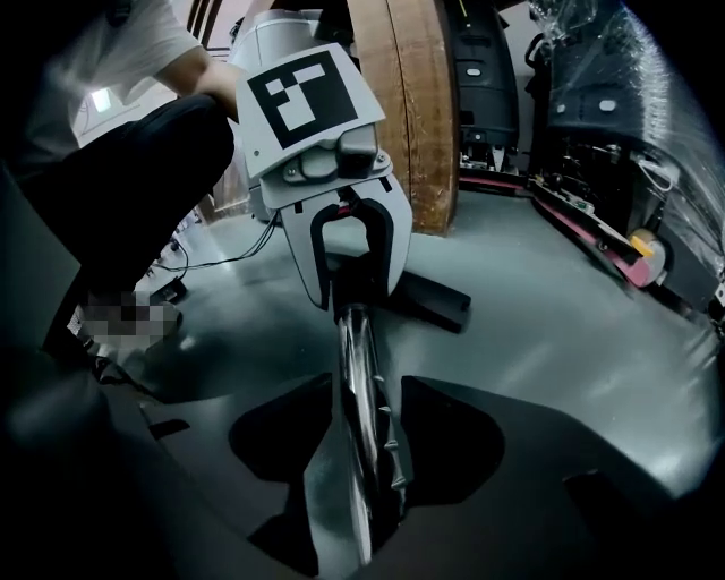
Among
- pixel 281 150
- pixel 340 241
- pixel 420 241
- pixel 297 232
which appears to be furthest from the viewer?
pixel 340 241

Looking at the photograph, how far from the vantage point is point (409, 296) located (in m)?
0.18

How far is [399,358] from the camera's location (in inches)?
6.41

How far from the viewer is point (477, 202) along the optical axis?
50.5 cm

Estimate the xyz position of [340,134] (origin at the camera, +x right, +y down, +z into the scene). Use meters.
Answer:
(-0.015, -0.096, 0.082)

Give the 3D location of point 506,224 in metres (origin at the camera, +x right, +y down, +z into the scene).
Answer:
(0.377, -0.179, 0.358)

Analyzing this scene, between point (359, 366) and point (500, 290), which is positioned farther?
point (500, 290)

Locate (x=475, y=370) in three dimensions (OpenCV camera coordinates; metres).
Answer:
(0.107, 0.076, 0.141)

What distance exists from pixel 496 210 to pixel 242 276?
0.73m

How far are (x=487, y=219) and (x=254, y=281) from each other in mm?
584

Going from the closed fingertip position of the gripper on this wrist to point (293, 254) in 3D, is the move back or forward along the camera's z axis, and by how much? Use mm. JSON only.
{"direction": "forward", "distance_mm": 24}

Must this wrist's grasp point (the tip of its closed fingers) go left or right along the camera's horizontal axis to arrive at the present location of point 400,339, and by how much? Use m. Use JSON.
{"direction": "right", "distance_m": 0.046}

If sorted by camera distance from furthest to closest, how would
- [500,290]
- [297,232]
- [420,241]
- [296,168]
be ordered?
1. [420,241]
2. [500,290]
3. [297,232]
4. [296,168]

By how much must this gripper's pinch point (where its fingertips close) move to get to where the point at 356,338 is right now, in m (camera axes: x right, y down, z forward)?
(0.001, -0.022, 0.006)

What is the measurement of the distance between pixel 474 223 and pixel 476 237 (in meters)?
0.08

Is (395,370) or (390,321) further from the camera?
(390,321)

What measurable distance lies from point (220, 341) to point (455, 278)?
1.172 feet

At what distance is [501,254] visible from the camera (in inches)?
10.46

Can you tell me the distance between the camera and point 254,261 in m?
0.36

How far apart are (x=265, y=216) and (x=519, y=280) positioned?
2.562 feet

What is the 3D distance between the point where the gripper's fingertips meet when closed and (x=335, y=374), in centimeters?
6.2

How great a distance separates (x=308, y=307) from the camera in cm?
22.8

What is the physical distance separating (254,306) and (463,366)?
29.4 cm

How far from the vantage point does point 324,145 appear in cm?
9.0

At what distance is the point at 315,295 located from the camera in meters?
0.14

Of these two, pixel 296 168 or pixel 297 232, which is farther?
pixel 297 232

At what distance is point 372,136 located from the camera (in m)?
0.09
